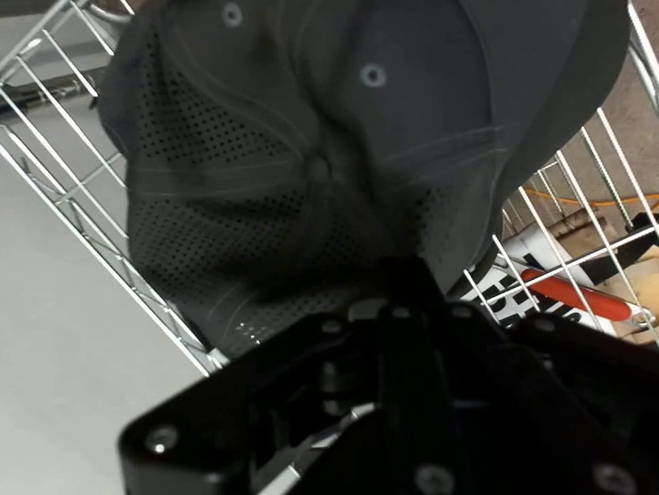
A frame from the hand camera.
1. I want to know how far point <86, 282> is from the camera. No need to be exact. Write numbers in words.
Seventy-five centimetres.
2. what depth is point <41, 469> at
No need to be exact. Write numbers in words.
Fifty-six centimetres.
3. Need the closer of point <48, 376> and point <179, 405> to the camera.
Point <179, 405>.
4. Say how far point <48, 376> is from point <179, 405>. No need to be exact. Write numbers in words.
Sixty-four centimetres.
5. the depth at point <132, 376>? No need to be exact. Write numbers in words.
Seventy-two centimetres.
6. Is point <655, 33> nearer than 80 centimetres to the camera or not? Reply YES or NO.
NO.
